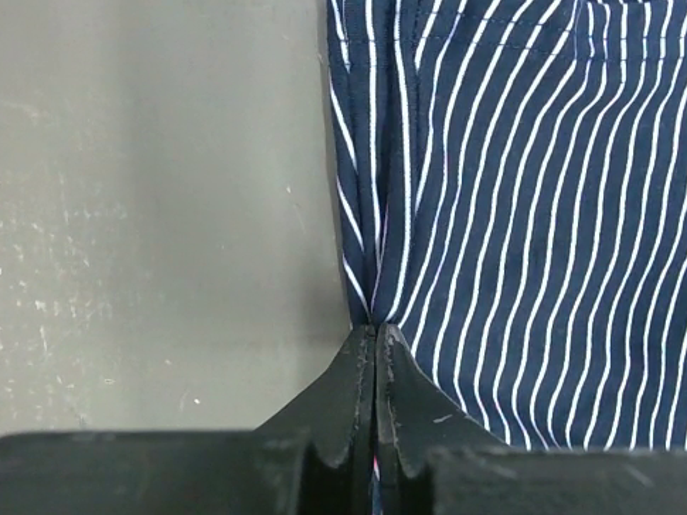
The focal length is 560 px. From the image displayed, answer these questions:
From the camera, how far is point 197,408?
0.496 ft

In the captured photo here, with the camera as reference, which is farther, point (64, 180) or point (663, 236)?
point (663, 236)

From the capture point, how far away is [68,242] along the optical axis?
5.38 inches

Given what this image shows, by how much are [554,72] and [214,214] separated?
9.8cm

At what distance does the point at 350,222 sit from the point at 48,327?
80mm

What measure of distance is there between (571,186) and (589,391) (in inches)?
2.57

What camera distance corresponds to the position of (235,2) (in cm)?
13.4

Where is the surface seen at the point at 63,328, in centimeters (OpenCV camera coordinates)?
(-7.0, 1.8, 14.0)

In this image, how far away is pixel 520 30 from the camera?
14.3cm

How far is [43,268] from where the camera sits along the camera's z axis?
0.137 metres

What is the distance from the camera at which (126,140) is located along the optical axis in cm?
13.5

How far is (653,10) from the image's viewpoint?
0.149 meters

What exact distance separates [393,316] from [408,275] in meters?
0.012

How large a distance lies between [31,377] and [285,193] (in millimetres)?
78

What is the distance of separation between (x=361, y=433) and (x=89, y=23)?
111mm

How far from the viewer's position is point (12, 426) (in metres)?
0.142

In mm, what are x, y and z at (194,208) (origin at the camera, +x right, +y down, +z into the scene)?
(-37, -12, 141)

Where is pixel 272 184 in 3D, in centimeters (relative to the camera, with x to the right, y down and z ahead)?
(-1.8, -1.9, 14.4)

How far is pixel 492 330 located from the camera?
15.9cm
